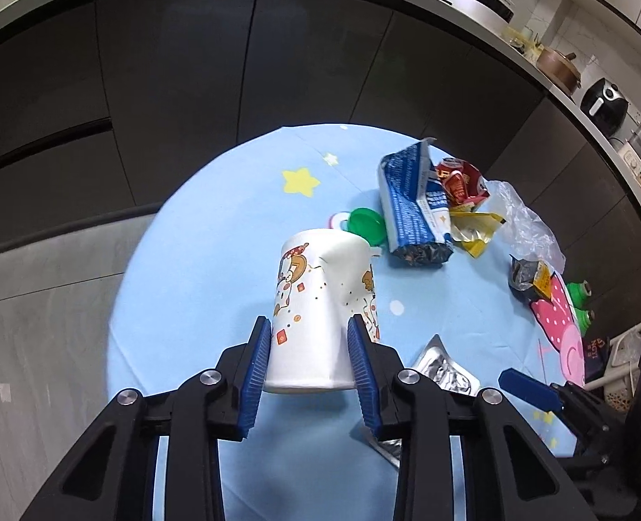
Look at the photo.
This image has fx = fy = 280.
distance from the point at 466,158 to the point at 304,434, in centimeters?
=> Around 140.6 centimeters.
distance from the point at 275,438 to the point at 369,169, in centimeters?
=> Around 27.6 centimeters.
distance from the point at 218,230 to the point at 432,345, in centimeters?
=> Around 19.2 centimeters.
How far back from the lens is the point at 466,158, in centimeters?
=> It's about 118.9 centimeters away.
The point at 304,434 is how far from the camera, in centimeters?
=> The depth is 15.7 centimeters.
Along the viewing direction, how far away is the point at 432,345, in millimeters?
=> About 200 millimeters from the camera.
